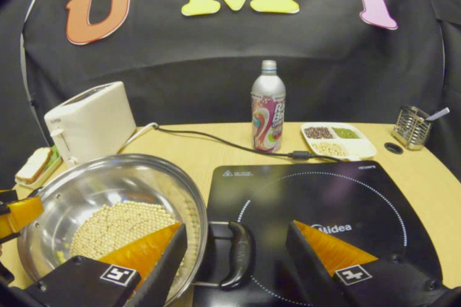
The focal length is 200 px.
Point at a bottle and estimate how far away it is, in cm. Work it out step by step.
Position in the image: (268, 107)
Edges: (251, 105), (284, 107)
Size in pixels = √((284 − 251)² + (107 − 105)²) = 33 px
Real size ≈ 6.2 cm
Depth = focal length × real size / size in pixels = 200 × 6.2 / 33 = 37.6 cm
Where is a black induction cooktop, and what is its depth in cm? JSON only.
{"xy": [332, 202], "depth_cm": 21.6}
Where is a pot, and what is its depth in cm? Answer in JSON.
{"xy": [116, 184], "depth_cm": 26.0}
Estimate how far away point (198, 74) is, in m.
0.575
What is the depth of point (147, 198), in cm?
25.4
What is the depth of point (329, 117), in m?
0.639
